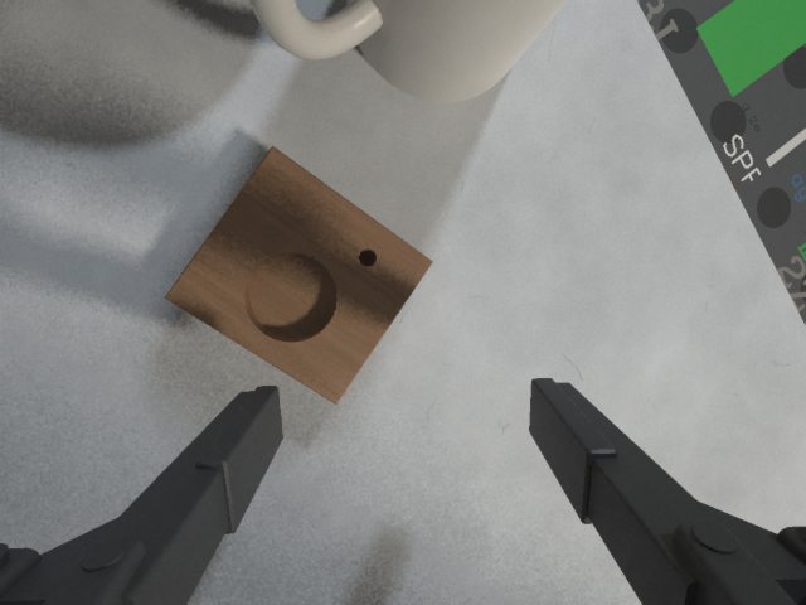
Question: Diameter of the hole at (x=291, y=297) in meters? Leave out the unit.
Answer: 0.029

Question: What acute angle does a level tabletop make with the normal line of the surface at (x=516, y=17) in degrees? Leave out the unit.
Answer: 0

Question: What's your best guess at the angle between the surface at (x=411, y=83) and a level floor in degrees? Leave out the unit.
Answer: 90

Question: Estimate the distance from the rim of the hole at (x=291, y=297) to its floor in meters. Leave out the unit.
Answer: 0.008

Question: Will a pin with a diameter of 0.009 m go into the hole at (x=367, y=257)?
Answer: no

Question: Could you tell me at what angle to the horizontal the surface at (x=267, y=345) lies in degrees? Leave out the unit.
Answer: 1

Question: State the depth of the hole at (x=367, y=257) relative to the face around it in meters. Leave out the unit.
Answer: 0.009

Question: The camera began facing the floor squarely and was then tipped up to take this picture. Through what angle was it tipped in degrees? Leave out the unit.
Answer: 10

